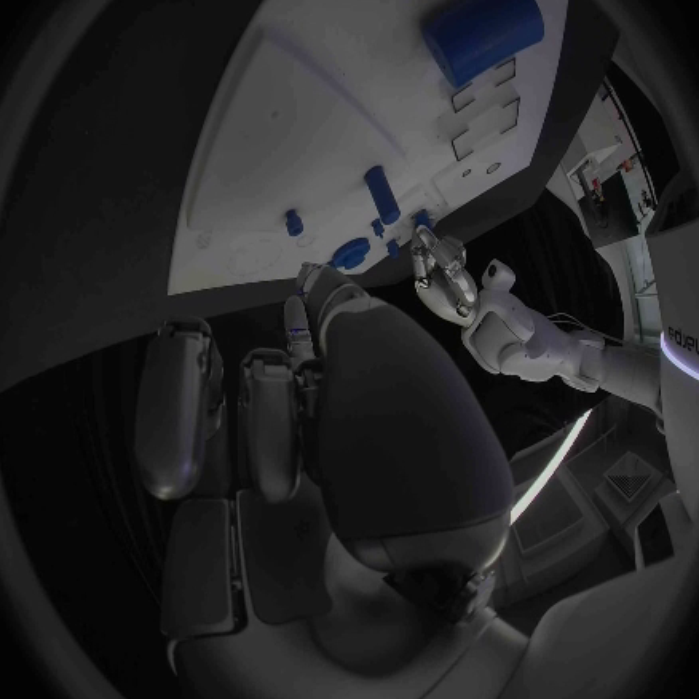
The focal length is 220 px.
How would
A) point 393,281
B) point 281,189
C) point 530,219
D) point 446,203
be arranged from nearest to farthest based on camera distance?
point 281,189 → point 446,203 → point 393,281 → point 530,219

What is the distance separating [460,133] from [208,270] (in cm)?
25.5

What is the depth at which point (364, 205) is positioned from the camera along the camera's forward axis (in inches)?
7.47

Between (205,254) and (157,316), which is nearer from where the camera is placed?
(205,254)

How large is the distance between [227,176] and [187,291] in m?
0.155

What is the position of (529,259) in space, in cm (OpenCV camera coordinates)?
(108.6, -42.1, 97.5)

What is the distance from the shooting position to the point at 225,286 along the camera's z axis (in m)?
0.244

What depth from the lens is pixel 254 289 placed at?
11.77 inches

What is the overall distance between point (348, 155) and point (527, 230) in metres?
1.450

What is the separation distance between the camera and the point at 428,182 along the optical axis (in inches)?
8.53

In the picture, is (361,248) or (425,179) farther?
(361,248)

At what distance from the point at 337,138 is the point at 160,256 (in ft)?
0.538

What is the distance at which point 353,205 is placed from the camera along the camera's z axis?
18.3 centimetres

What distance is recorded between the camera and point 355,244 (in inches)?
11.59

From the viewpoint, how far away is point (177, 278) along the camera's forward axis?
0.166 meters

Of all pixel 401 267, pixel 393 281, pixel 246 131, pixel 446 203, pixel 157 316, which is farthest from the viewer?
pixel 393 281

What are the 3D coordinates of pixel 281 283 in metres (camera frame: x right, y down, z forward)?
(-0.109, -0.085, 0.326)

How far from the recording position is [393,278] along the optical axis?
0.749 meters

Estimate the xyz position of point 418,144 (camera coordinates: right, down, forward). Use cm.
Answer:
(6.3, -14.7, 15.2)

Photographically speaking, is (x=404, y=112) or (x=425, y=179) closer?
(x=404, y=112)

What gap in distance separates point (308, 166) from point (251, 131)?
47 millimetres

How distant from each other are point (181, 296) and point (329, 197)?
0.195 m

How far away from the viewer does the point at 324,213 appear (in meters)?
0.177
